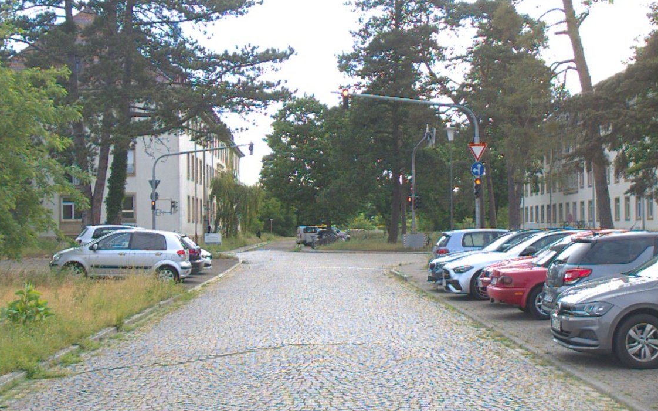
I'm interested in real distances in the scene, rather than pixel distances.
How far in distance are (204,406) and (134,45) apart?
35730 millimetres

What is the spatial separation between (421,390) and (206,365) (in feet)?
9.66

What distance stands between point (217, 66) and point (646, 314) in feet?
128

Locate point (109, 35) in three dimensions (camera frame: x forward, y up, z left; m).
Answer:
(41.64, 7.12, 9.62)

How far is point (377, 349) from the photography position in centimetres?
1191

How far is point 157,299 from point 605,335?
1112cm

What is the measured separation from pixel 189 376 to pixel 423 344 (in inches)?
153

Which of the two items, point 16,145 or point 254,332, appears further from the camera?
point 16,145

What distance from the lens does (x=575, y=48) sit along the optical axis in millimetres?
44627

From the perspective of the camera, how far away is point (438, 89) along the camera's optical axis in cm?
6461

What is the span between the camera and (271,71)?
4836 cm

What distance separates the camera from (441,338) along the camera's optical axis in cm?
1355

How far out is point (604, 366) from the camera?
10882 mm

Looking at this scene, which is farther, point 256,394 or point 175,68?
point 175,68

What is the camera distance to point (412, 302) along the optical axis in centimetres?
2040

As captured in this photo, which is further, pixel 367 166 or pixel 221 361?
pixel 367 166

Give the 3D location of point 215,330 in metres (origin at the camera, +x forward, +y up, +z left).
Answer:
(14.80, -1.86, 1.78)

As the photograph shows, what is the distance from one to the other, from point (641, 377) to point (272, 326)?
6514mm

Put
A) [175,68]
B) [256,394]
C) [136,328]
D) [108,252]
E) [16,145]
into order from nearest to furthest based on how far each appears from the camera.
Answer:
[256,394], [136,328], [16,145], [108,252], [175,68]

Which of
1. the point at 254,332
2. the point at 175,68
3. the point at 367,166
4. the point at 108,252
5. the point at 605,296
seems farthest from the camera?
the point at 367,166

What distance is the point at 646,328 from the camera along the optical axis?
34.9ft

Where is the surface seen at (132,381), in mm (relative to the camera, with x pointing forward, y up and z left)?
(9751, -1741, 2032)

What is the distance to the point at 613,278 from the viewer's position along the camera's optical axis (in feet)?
37.8
